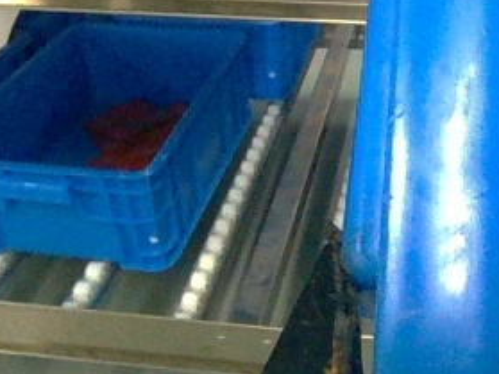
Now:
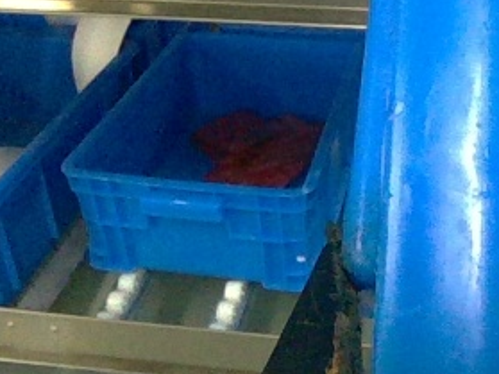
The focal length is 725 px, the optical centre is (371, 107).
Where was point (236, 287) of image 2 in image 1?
[97, 267]
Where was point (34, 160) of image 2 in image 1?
out of view
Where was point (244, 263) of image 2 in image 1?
[102, 244]
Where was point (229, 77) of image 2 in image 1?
[121, 67]
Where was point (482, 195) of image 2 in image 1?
moved
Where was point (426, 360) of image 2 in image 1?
moved
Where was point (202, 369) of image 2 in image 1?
[58, 346]
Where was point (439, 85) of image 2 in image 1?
moved
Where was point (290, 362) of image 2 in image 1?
on the gripper
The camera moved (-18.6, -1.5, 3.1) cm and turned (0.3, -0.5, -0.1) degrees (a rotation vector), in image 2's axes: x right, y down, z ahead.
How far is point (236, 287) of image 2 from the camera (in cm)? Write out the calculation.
Same point in image 1: (97, 267)
Lens distortion: small
With the camera's turn undone = (97, 267) rotated by (-0.3, 0.5, 0.1) degrees = (104, 270)
Disparity in x = 104 − 236 = -132 px
Pixels from centre = 104 − 371 = -267 px
Depth = (focal length × move right − pixels from centre × move ahead) ÷ disparity = (725 × (-18.6) − (-267) × 3.1) ÷ (-132) = (-13485 − (-827.7)) ÷ (-132) = -12657.3 ÷ (-132) = 95.9 cm
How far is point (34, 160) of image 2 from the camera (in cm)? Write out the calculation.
Same point in image 1: out of view, so can't triangulate
Depth by eye ≈ 92.5 cm
